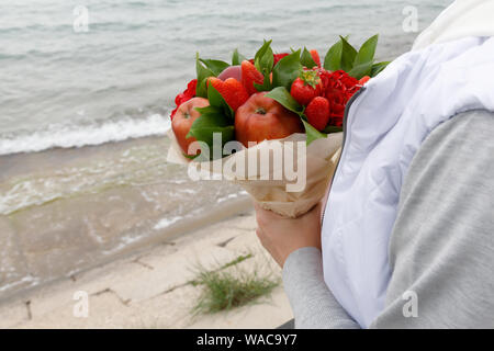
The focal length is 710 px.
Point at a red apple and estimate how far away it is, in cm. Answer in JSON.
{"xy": [265, 121], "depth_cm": 75.6}
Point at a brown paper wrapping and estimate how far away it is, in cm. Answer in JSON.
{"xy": [270, 187], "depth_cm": 84.0}
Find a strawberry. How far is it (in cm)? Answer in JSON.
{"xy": [231, 91], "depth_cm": 79.2}
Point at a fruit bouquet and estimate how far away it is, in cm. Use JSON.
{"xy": [271, 121], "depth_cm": 76.3}
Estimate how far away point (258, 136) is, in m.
0.765
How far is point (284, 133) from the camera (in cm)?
77.8
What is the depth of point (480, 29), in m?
0.589
